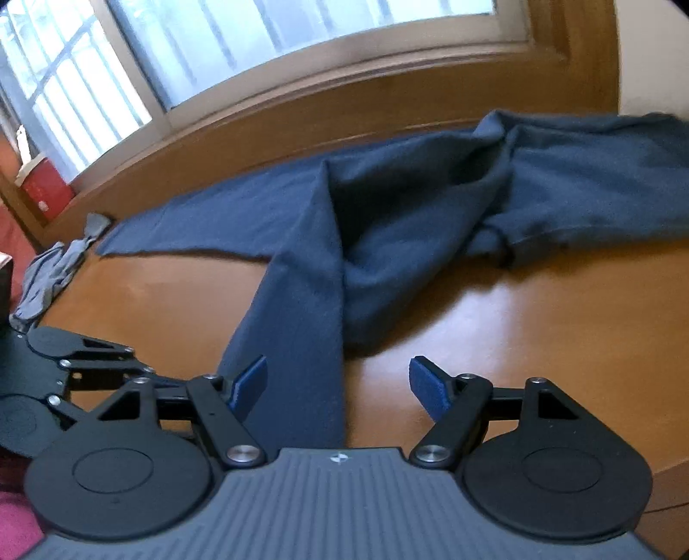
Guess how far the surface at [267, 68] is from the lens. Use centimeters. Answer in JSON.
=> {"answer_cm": 44.1}
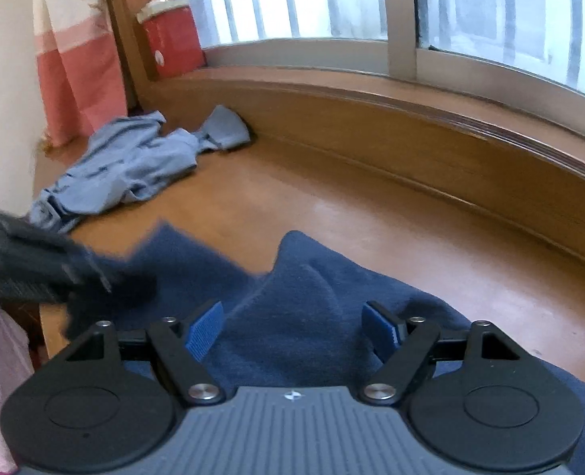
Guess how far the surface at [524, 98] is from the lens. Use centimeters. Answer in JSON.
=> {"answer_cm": 22.6}
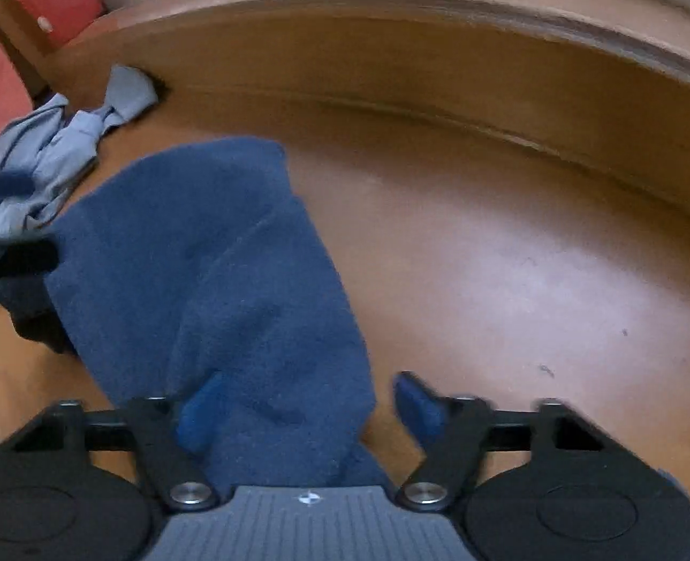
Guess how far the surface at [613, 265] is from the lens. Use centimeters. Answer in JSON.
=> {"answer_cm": 18.9}
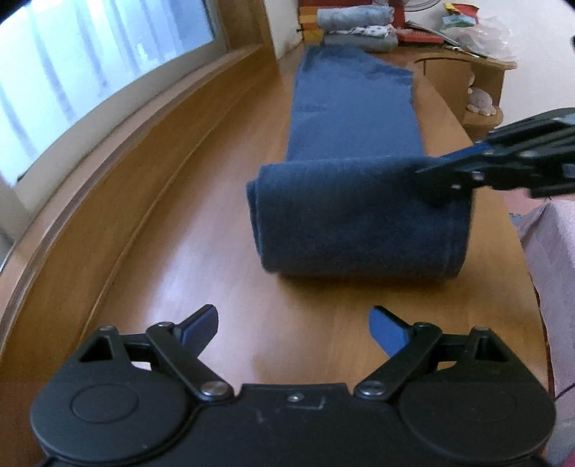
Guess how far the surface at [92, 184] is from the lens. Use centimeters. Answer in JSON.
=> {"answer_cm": 22.2}
